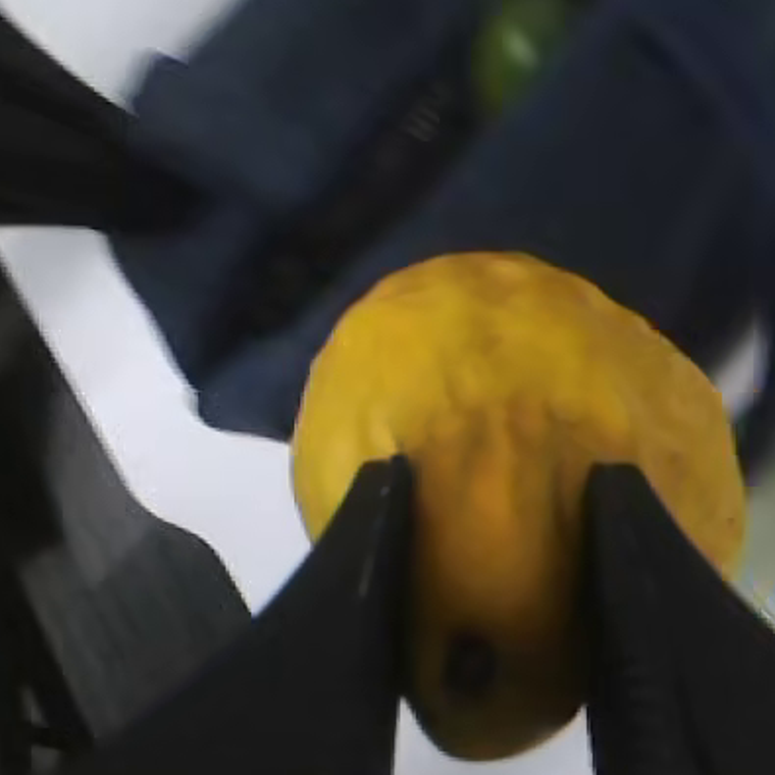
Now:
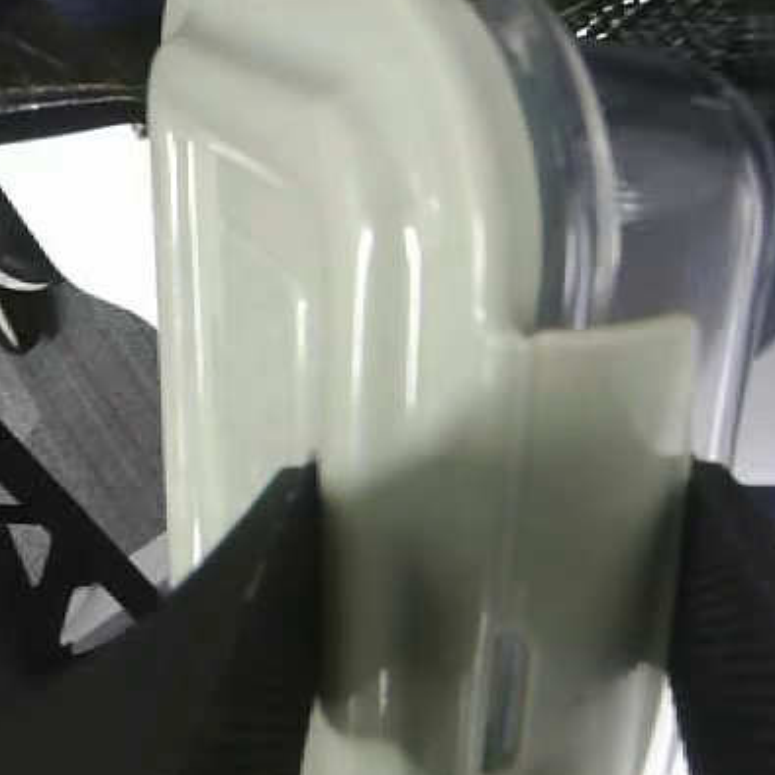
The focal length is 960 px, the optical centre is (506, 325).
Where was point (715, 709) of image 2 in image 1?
on the gripper
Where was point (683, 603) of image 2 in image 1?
on the gripper
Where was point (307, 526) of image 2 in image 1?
on the gripper
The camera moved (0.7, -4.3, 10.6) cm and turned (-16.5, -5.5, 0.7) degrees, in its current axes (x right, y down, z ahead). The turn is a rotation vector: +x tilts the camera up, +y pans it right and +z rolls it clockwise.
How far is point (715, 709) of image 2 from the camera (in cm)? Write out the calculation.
Same point in image 1: it moves with the camera, so can't triangulate
Depth ≈ 9.4 cm
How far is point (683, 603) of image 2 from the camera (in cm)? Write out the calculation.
Same point in image 1: it moves with the camera, so can't triangulate
Depth ≈ 10.4 cm
